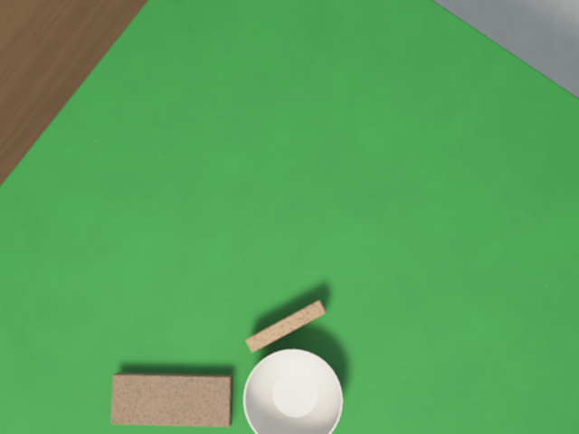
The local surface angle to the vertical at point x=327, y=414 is 38 degrees.
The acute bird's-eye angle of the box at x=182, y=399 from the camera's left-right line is 1 degree.
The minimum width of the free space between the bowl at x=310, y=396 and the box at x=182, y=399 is 0.02 metres.
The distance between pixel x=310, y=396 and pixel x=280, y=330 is 0.07 metres.
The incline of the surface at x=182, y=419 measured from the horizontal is 1 degree.
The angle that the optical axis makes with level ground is 82 degrees.
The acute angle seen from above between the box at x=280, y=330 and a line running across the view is 28 degrees.
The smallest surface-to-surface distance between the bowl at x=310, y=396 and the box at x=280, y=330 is 0.01 metres.
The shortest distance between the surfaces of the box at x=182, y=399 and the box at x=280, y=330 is 0.03 metres.
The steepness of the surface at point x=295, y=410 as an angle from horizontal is 0 degrees.
